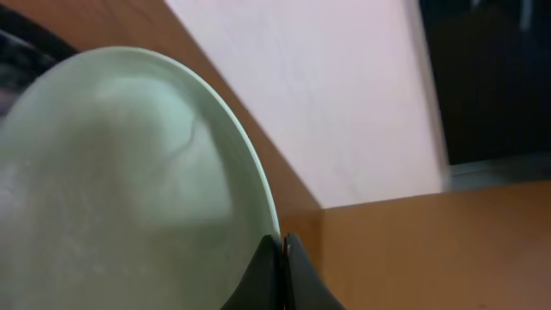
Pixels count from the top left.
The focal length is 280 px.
The lateral move that lines the hand up with the mint-green plate at x=175, y=238 is 4.1 centimeters left.
The distance between the lens and the mint-green plate at x=175, y=238 is 11.7 centimeters.
